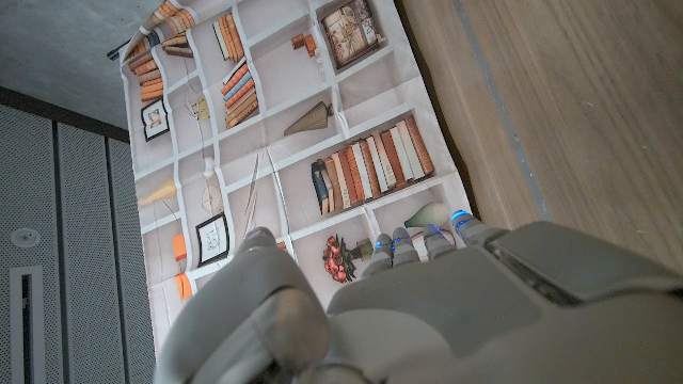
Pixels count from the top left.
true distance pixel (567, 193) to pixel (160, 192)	86 cm
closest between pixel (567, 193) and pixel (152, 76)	pixel (567, 193)
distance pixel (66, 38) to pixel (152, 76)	49 cm
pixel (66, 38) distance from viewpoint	89 cm
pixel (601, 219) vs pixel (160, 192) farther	pixel (160, 192)
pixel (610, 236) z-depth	17 cm
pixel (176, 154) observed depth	69 cm
